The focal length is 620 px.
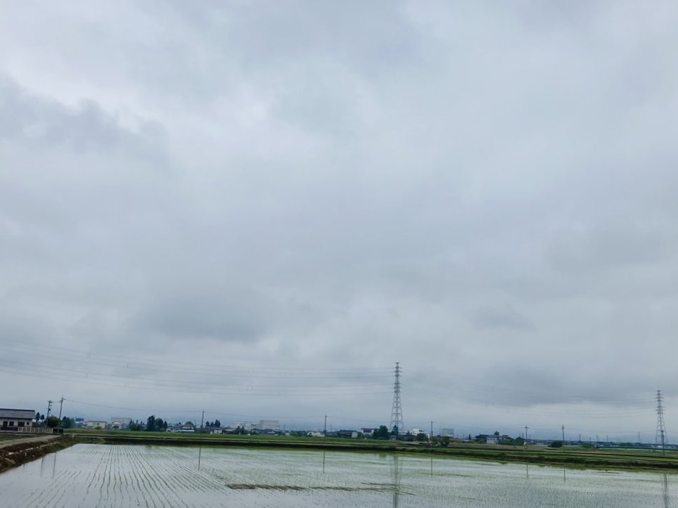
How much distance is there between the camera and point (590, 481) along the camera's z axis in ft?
160

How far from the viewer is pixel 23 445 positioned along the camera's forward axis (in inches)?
2247

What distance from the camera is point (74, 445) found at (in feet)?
249

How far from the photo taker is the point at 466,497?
33.4 meters

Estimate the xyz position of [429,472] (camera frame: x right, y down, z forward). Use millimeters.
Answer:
(7628, 18470, 51864)

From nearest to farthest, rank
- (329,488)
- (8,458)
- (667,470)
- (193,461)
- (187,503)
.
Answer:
(187,503)
(329,488)
(8,458)
(193,461)
(667,470)

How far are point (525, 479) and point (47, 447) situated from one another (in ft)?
149

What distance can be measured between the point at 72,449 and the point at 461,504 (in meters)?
50.9

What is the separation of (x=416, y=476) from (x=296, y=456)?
2501 cm

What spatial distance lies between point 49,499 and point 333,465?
3476 cm

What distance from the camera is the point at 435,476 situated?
4807 cm

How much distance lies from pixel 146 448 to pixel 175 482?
44237 millimetres

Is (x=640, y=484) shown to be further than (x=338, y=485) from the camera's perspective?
Yes

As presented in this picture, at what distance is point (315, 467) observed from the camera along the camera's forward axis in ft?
175

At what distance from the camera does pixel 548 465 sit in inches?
2906

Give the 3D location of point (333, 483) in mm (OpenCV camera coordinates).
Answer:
(-337, 14439, 38550)

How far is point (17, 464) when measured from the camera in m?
43.2

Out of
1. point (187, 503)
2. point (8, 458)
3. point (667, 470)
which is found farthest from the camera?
point (667, 470)

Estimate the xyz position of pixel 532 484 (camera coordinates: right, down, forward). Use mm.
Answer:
(13723, 16456, 43994)

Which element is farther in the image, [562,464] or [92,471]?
[562,464]

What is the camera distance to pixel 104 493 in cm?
2885

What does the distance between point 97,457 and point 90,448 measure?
17503 mm
